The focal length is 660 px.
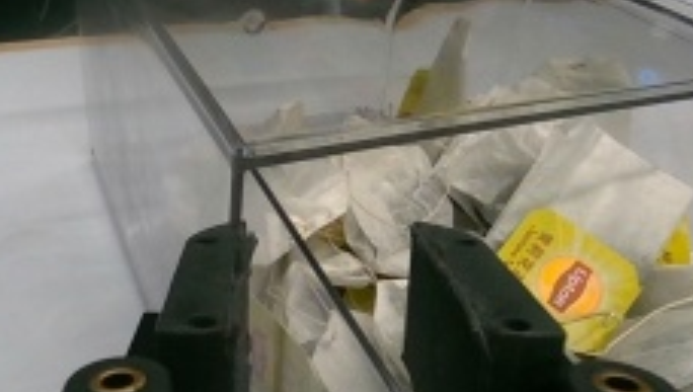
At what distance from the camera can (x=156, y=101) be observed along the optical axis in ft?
0.511

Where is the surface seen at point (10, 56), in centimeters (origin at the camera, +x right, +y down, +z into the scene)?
(-19.9, -8.4, 37.6)

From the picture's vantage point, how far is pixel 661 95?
0.153m

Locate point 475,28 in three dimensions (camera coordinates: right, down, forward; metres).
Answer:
(0.050, -0.066, 0.277)

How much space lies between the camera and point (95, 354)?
0.676 ft

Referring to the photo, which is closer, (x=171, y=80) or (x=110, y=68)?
(x=171, y=80)

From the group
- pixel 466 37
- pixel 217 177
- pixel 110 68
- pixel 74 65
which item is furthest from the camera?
pixel 74 65

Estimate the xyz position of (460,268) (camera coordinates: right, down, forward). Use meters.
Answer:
(0.015, 0.010, 0.089)

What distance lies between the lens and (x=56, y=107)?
0.332 m

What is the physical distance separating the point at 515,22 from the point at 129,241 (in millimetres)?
166

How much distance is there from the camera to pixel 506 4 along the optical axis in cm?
26.4

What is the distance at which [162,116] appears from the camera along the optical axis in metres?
0.153

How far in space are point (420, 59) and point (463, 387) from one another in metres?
0.236

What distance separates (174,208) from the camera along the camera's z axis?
0.512 ft

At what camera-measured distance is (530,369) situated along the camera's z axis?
0.075m

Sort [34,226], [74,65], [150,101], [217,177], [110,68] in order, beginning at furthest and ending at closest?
[74,65] > [34,226] > [110,68] > [150,101] > [217,177]

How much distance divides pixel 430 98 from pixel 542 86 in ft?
0.180

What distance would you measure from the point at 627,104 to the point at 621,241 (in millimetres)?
57

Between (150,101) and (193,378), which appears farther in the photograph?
(150,101)

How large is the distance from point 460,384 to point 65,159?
26.1 cm

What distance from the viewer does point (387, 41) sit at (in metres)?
0.305

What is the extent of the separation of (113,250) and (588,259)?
0.551 feet
